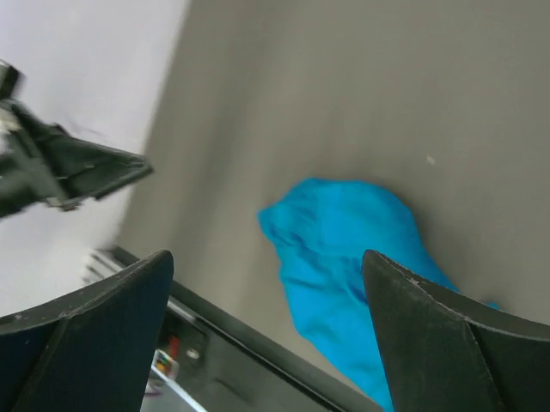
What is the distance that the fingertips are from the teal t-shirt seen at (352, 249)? 26.7cm.
